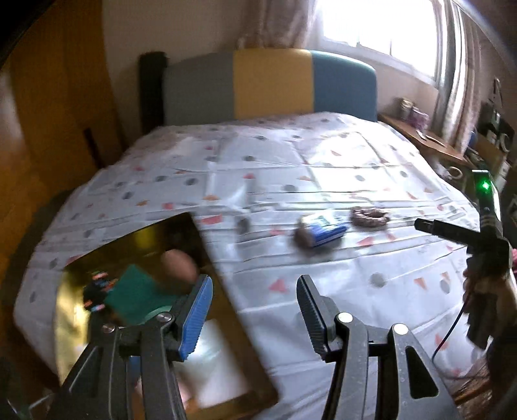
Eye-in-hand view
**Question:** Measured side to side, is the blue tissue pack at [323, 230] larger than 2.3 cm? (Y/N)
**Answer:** Y

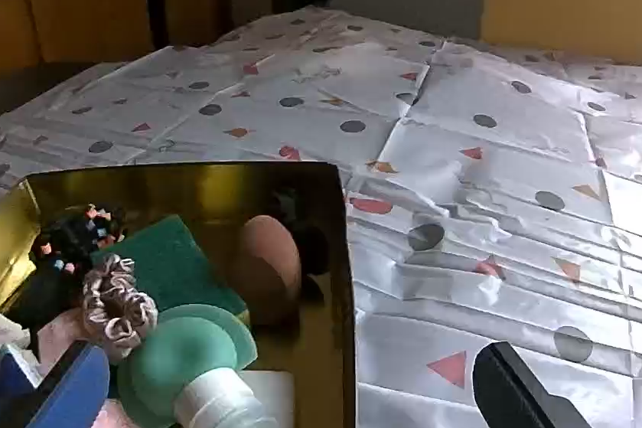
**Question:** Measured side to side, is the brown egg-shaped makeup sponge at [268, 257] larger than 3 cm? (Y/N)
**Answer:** Y

